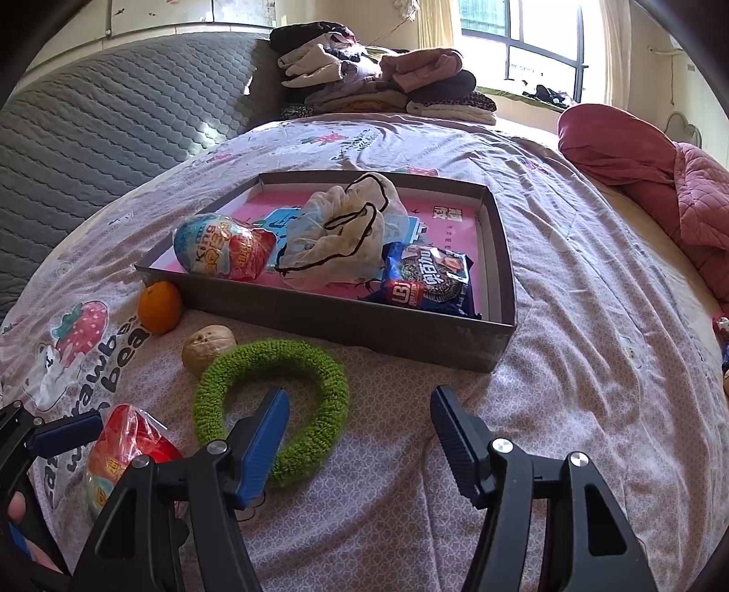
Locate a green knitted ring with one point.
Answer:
[332, 395]

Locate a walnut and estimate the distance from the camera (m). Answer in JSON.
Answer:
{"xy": [207, 349], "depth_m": 0.131}

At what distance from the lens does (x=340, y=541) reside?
9.0cm

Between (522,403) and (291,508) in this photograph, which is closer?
(291,508)

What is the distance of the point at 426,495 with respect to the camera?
10.2cm

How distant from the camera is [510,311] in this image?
13.7 cm

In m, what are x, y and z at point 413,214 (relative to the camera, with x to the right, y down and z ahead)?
(0.054, -0.108, 0.274)

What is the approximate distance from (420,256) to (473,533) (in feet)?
0.515

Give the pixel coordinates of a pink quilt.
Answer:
(647, 169)

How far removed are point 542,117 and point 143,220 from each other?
3.026 m

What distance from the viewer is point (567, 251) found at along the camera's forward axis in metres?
0.217

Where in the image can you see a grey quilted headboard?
(105, 137)

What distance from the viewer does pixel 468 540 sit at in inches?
3.32

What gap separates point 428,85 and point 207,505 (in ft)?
4.228

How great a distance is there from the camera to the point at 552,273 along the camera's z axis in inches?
8.13

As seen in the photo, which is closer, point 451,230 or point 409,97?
point 451,230

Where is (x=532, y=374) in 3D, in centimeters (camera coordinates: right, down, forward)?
(9.9, 3.2, 13.8)

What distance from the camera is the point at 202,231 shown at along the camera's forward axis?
16.1 cm

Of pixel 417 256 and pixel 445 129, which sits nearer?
pixel 417 256

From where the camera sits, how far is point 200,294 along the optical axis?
0.178 m

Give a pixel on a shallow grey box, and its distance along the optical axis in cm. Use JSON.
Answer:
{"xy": [410, 330], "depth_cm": 14.3}

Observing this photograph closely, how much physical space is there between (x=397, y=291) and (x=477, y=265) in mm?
96

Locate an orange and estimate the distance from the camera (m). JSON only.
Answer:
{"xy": [160, 308], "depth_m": 0.164}
